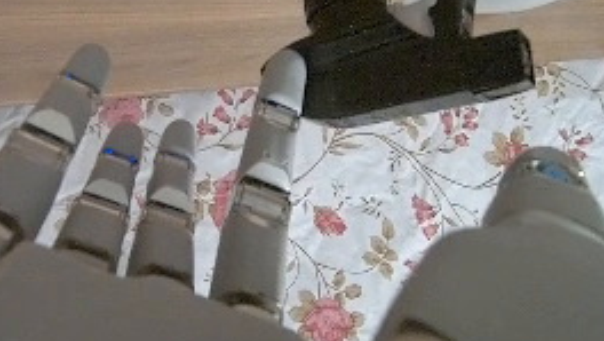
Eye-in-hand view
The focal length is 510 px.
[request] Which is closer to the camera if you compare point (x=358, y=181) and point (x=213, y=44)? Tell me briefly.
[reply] Measured from the camera, the closer of point (x=358, y=181) and point (x=213, y=44) is point (x=213, y=44).
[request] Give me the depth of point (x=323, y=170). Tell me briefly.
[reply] In camera coordinates, point (x=323, y=170) has a depth of 704 millimeters.
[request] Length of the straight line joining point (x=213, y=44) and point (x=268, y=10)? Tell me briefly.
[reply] The straight-line distance between point (x=213, y=44) and point (x=268, y=10) is 82 millimeters.
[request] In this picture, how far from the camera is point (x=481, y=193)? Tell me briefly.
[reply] From where the picture was taken, point (x=481, y=193) is about 738 millimeters away.
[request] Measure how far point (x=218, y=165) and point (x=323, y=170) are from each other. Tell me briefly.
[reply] The segment joining point (x=218, y=165) and point (x=323, y=170) has a length of 143 millimeters.
